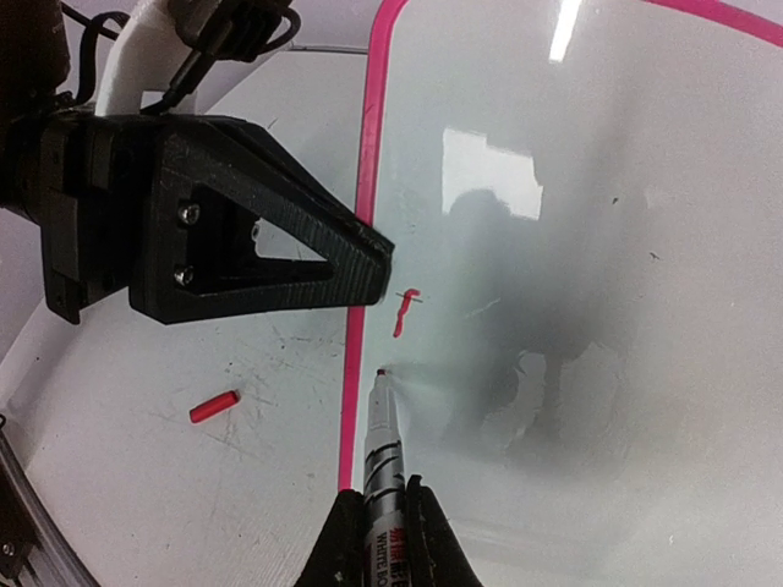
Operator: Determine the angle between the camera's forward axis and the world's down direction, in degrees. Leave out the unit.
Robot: 33
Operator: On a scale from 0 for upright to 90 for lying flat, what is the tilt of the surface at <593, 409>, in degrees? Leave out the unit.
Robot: 36
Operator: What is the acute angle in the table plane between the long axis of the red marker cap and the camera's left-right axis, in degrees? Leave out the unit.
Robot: 29
